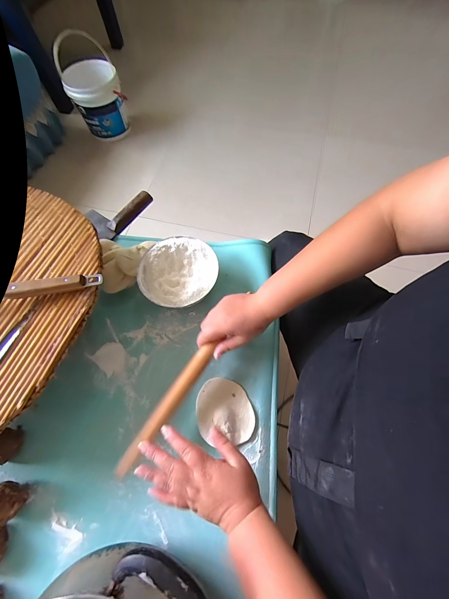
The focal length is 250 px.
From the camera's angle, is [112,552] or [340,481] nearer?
[340,481]

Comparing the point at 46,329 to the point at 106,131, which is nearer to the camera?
the point at 46,329

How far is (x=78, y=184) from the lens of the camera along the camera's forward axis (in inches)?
58.74

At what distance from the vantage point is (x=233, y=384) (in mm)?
426

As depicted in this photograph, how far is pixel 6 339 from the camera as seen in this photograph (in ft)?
1.096

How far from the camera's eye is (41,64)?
134.1 cm

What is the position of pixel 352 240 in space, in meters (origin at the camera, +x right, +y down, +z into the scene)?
(0.160, -0.074, 0.316)

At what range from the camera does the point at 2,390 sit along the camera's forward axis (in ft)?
1.020

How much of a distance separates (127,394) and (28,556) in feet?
0.770

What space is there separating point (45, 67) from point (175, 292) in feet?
5.738

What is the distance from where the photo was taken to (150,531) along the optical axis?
35.3 centimetres

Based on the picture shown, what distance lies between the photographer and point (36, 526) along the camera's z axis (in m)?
0.362

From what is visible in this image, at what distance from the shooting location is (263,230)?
1478mm

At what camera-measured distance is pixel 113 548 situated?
0.313 m

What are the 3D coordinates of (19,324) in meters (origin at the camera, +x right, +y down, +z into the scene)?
(-0.278, 0.034, 0.342)

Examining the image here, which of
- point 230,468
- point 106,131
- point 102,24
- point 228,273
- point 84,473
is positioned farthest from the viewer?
point 102,24

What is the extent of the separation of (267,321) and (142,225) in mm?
964

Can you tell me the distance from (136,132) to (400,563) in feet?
5.924

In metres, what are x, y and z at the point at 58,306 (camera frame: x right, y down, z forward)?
(-0.231, 0.010, 0.352)

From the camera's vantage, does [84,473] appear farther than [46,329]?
Yes

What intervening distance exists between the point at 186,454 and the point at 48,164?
1738mm

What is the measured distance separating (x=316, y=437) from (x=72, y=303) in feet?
1.170

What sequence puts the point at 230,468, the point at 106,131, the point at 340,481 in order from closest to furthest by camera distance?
the point at 340,481, the point at 230,468, the point at 106,131
